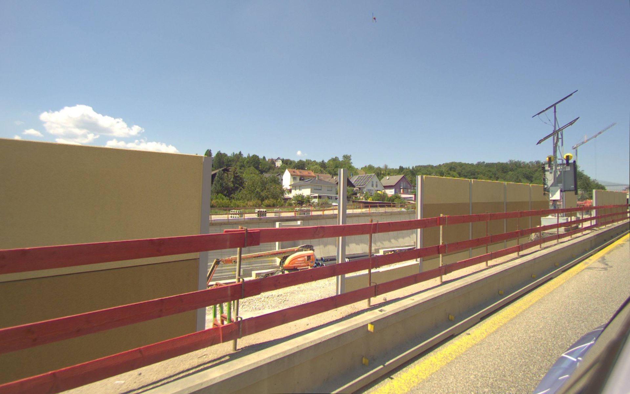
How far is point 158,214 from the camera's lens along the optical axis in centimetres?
749

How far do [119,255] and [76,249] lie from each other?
76cm

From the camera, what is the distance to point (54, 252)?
6240 mm

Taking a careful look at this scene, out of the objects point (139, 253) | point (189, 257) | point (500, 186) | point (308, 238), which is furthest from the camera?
point (308, 238)

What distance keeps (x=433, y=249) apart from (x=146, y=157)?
1255cm

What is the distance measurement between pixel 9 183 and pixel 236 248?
2637 centimetres

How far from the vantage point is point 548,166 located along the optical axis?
54.5 feet

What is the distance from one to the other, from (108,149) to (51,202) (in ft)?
4.60

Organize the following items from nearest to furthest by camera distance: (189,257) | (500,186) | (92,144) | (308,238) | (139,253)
(92,144)
(139,253)
(500,186)
(189,257)
(308,238)

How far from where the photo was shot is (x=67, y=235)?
640cm

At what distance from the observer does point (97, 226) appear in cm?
673

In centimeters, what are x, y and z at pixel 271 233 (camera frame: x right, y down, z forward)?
(-414, 408, 3463)

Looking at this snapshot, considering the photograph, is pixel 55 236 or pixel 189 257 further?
pixel 189 257

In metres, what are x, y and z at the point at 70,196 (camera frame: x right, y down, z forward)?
(-4.76, 0.07, 6.46)

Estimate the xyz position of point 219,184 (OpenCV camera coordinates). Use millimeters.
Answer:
(-21028, -1999, 75096)

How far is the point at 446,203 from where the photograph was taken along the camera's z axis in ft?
52.2

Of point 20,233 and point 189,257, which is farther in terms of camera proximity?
point 189,257

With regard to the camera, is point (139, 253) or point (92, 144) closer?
point (92, 144)

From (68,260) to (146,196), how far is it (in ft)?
6.11

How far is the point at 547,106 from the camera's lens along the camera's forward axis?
1567cm

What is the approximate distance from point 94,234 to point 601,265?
430 inches

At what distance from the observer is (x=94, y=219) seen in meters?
6.71

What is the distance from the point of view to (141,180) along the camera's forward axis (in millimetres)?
7290
